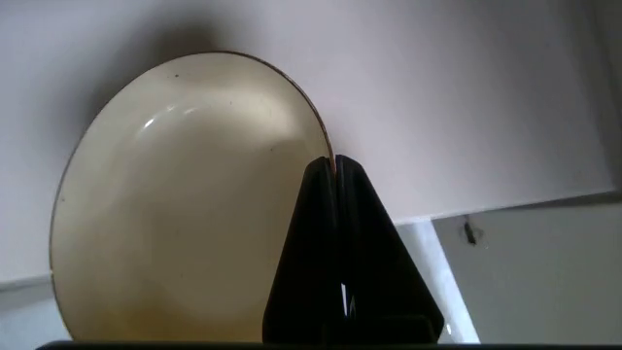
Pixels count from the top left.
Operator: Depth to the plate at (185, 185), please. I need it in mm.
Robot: 176
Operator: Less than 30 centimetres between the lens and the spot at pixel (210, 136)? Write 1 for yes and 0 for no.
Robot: 1
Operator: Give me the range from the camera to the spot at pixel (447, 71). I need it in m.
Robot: 0.198
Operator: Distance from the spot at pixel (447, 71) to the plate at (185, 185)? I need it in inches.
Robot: 6.7
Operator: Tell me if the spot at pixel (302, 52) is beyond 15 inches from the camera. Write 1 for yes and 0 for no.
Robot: 0
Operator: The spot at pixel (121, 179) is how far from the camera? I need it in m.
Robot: 0.176
